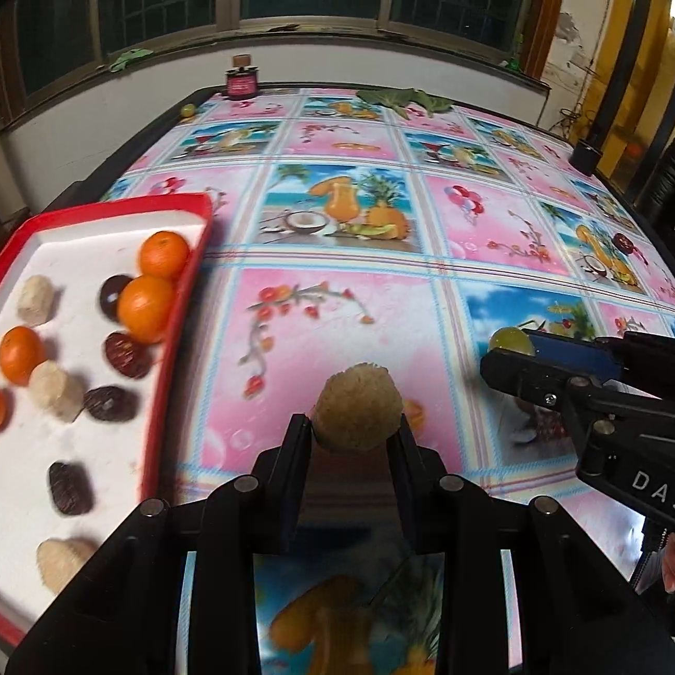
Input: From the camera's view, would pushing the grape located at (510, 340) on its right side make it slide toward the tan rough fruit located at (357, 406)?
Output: yes
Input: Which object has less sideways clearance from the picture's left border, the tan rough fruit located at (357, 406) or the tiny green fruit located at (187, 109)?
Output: the tiny green fruit
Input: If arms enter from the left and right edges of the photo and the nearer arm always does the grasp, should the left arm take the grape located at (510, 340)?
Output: no
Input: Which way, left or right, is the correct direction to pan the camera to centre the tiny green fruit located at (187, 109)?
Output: left
